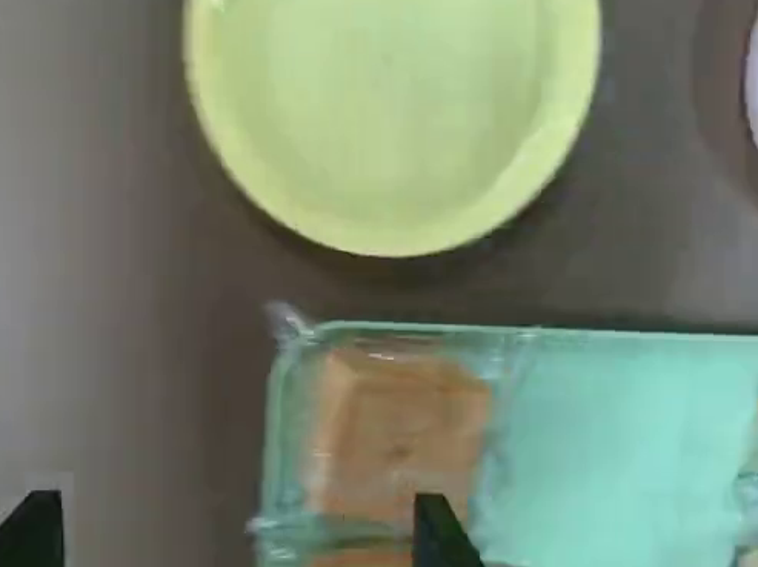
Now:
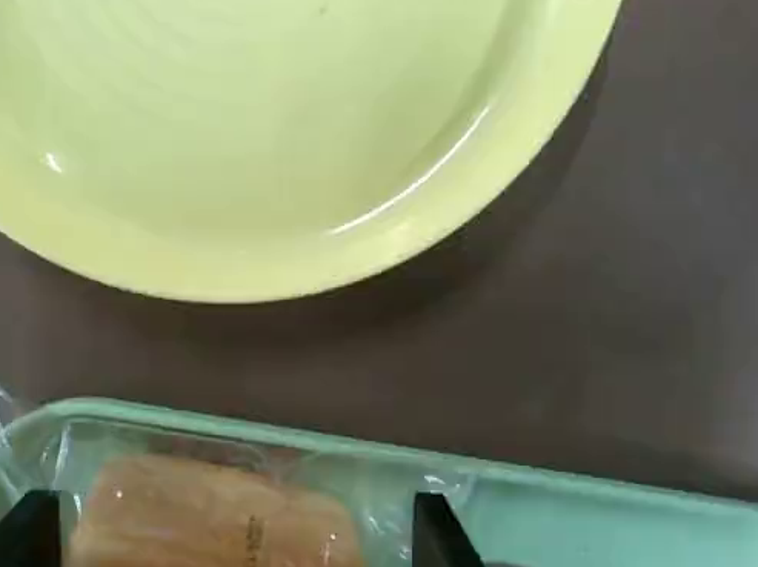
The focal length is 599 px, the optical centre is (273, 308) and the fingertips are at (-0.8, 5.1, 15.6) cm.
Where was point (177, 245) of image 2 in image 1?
[370, 227]
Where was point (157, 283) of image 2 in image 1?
[361, 248]
